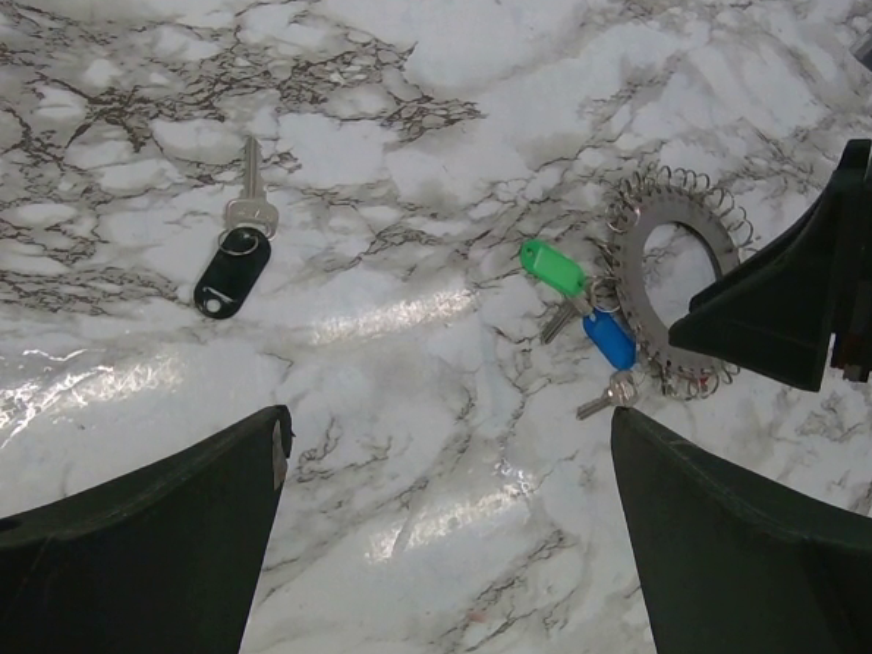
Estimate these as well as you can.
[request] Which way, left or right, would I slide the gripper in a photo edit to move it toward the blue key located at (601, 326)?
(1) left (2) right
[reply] (2)
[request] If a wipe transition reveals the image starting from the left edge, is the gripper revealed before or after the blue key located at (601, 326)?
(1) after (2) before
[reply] (2)
